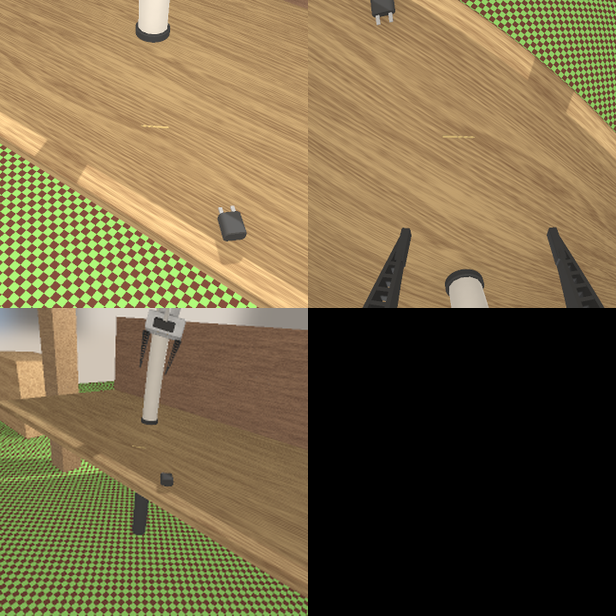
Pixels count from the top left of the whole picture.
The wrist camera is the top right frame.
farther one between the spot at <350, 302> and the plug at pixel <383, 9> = spot at <350, 302>
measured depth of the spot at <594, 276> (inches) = 23.6
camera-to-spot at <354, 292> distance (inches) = 19.5
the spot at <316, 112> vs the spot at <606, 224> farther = spot at <606, 224>
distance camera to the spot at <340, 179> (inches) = 16.8
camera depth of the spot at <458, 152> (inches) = 17.6
